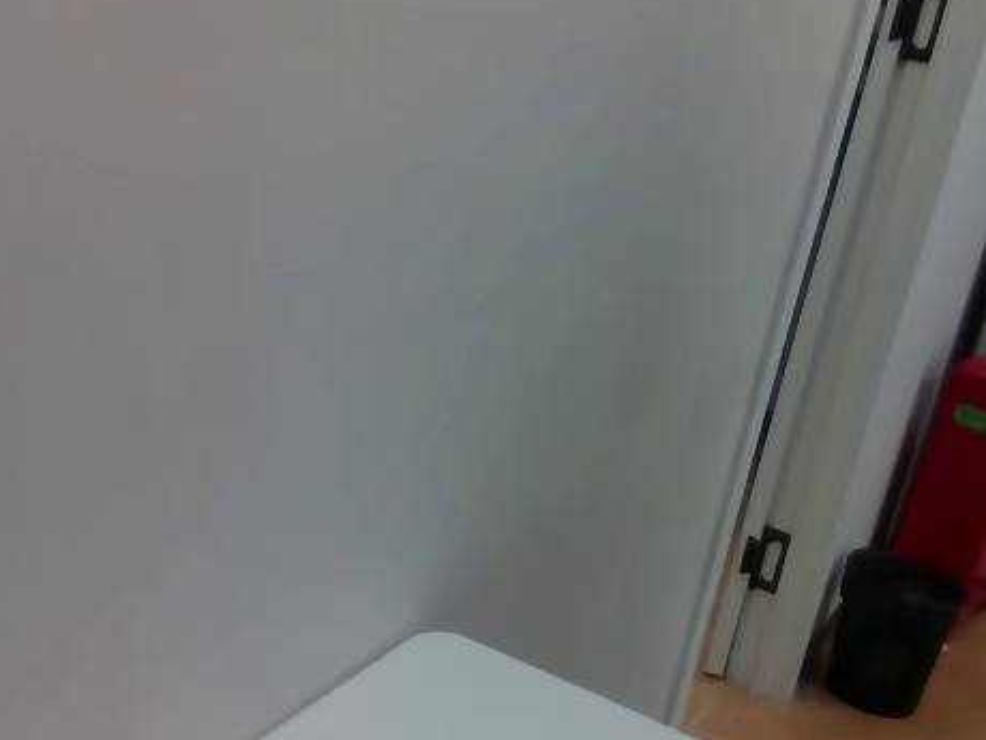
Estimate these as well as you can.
how long is the dark bucket near column 892, row 629
a) 13 cm
b) 29 cm
c) 6 cm
d) 64 cm
=> b
how wide is the dark bucket near column 892, row 629, more than 46 cm?
a) No
b) Yes
=> a
please estimate depth for the red bin near column 982, row 472
a) 267 cm
b) 595 cm
c) 398 cm
d) 888 cm
=> a
Let me know the depth of the dark bucket near column 892, row 629.
a) 235 cm
b) 130 cm
=> a
